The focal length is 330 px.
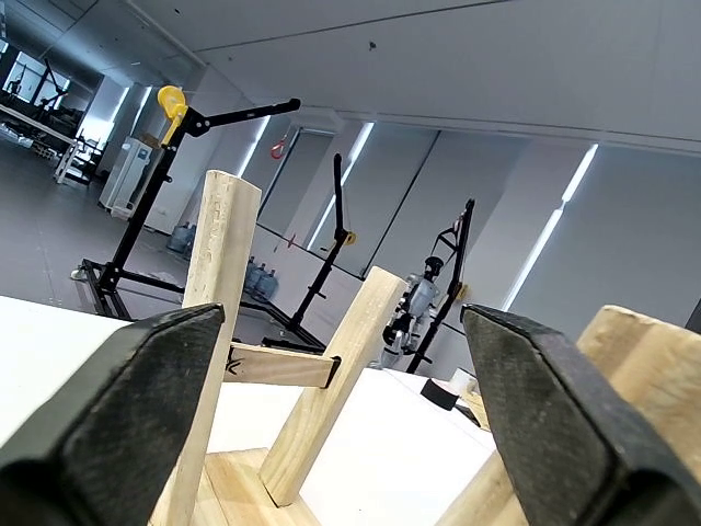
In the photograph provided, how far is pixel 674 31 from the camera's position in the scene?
1.351 metres

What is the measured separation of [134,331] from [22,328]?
39.3 cm

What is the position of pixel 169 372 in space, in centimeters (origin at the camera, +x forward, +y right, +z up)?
(7.2, -3.9, -1.8)

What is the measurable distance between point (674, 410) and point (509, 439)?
0.076 meters

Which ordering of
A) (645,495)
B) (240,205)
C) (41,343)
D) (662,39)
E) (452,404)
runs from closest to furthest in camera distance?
1. (645,495)
2. (240,205)
3. (41,343)
4. (452,404)
5. (662,39)

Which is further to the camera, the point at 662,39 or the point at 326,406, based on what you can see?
the point at 662,39

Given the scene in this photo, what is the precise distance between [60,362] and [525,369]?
407 mm

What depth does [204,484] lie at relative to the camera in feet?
0.833

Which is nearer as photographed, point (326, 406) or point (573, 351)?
point (573, 351)

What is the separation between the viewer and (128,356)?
62 mm

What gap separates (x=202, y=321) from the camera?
88 millimetres

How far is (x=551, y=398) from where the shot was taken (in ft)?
0.198

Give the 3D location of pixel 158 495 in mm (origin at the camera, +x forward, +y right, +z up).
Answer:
(69, -40, -43)

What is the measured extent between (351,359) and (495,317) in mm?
188

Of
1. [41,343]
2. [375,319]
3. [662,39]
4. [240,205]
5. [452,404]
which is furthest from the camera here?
[662,39]

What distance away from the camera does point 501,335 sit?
79mm

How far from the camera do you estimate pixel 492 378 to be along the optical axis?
8.2 centimetres

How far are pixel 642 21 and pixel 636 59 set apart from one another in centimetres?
20.5

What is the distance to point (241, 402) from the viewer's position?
0.410m

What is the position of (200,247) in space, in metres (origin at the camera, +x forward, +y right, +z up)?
(0.154, -0.070, 0.018)

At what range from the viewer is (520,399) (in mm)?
69

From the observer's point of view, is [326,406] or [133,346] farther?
[326,406]

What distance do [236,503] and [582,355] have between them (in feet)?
0.914
